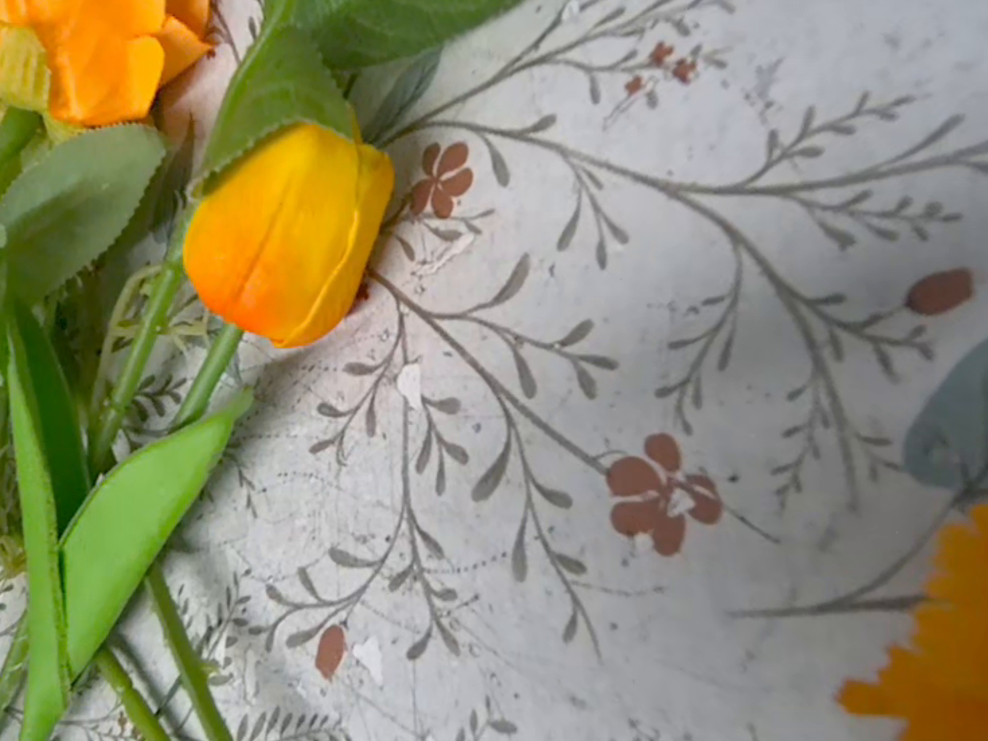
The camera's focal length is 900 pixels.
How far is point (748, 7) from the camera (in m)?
0.150
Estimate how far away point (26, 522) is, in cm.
21.8
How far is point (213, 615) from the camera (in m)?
0.218
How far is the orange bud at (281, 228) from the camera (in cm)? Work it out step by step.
Physical span ≈ 3.2 cm
Opposite edges: (205, 197), (366, 263)
Span in pixels = √((366 − 205)² + (263 − 197)²) = 174 px
Distance from the camera = focal length × physical span ÷ span in pixels = 900 × 3.2 ÷ 174 = 16.6 cm
